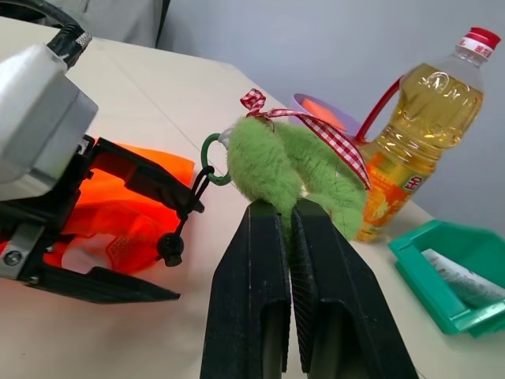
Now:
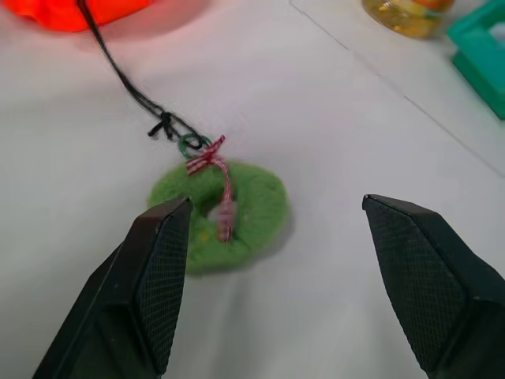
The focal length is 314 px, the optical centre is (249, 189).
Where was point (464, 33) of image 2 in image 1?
[402, 251]
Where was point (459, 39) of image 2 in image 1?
[398, 253]
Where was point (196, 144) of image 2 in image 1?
out of view
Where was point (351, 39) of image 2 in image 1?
hidden
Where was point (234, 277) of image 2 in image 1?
out of view
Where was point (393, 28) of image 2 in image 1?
hidden
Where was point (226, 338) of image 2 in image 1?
out of view
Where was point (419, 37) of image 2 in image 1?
[365, 239]
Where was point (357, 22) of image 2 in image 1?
hidden
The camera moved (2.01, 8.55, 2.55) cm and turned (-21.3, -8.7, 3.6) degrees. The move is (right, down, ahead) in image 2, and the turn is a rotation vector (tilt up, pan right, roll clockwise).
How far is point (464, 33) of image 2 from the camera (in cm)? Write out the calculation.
Match in image 1: (402, 251)
Lens distortion: small
With the camera's turn undone = (402, 251) rotated by (21.3, 8.7, -3.6) degrees = (467, 121)
Parallax in y = 121 - 33 = 88 px
Pixels from centre = 121 - 189 = -68 px
Depth = (focal length × move down - pixels from centre × move ahead) / parallax = (314 × 8.55 - (-68) × 2.55) / 88 = (2684.7 - (-173.4)) / 88 = 2858.1 / 88 = 32.5 cm
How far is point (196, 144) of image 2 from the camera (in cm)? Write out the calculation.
Match in image 1: out of view, so can't triangulate
Depth by eye ≈ 19.0 cm
